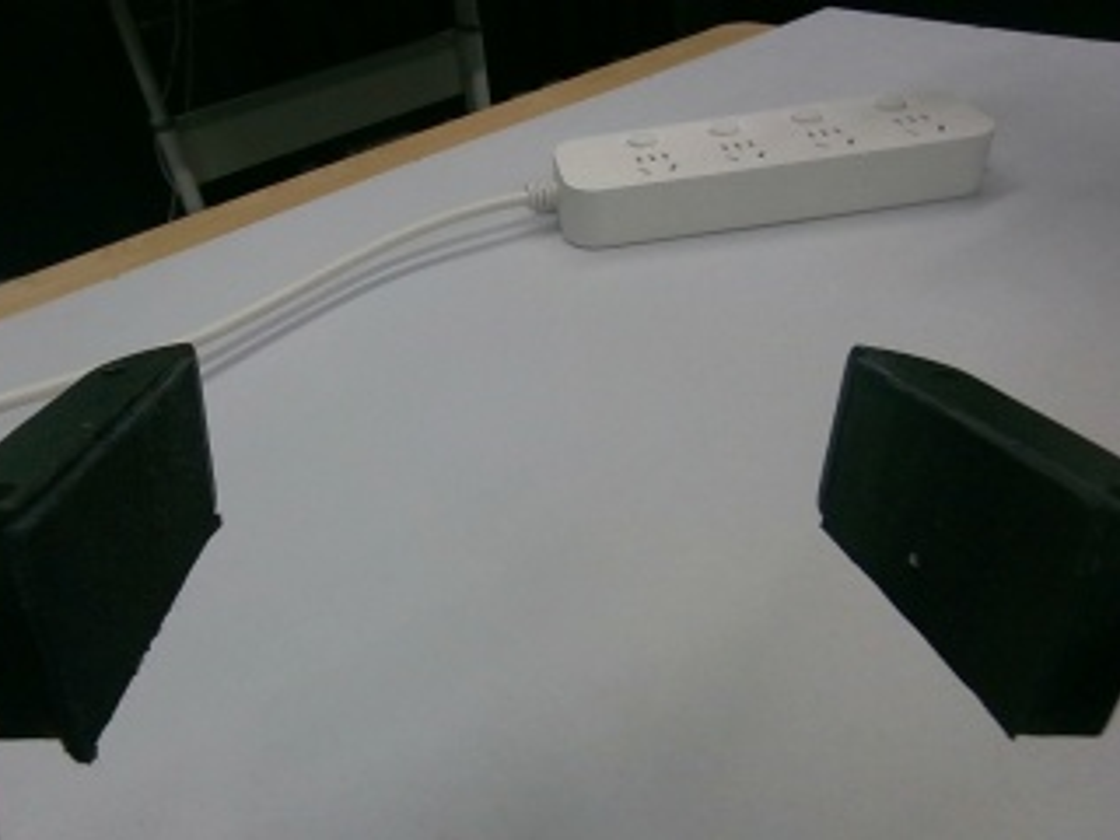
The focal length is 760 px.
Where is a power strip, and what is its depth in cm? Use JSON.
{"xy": [775, 166], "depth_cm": 34.9}
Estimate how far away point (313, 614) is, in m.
0.224
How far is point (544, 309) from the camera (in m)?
0.338
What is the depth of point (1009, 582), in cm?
7.3
